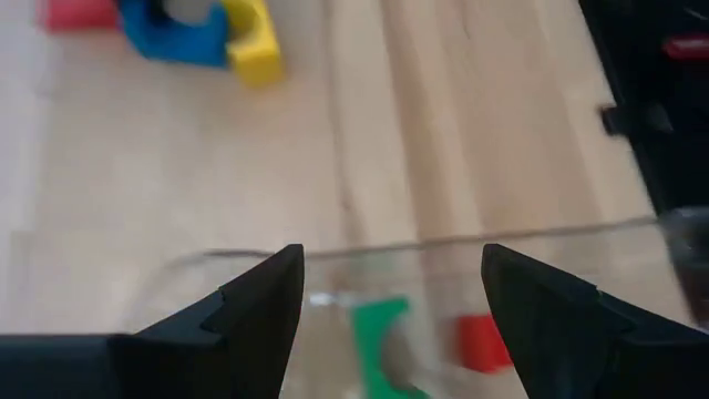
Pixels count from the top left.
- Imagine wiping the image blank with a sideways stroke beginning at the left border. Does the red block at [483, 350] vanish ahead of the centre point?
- No
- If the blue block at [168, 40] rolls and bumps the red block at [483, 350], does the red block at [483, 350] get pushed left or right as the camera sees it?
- Right
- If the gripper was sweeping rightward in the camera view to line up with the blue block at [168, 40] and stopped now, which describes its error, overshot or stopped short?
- Overshot
